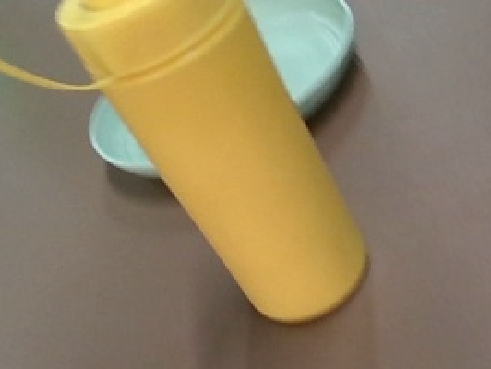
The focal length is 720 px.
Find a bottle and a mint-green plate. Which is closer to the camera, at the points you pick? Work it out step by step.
Bottle: pixel (154, 17), depth ≈ 22.4 cm
Mint-green plate: pixel (301, 17), depth ≈ 52.3 cm
Compare the depths: 22.4 < 52.3
Closer: bottle
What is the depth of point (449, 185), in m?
0.37
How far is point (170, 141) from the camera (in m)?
0.26
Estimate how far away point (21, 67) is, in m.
0.72
